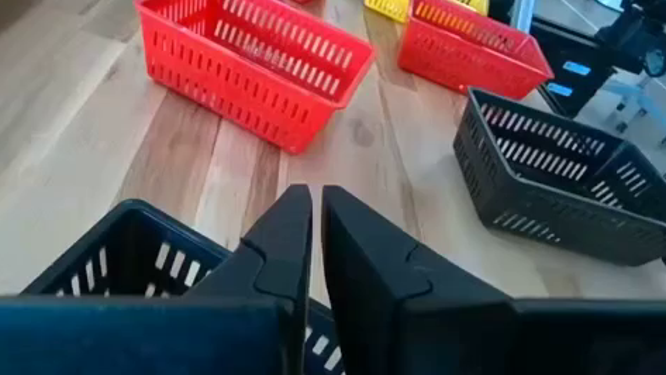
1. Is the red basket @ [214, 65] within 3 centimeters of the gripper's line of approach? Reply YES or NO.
NO
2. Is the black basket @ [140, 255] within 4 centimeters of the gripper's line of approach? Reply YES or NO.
NO
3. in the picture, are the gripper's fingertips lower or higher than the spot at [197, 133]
lower
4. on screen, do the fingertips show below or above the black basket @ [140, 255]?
above
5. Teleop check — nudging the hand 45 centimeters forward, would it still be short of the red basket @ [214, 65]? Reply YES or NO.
NO
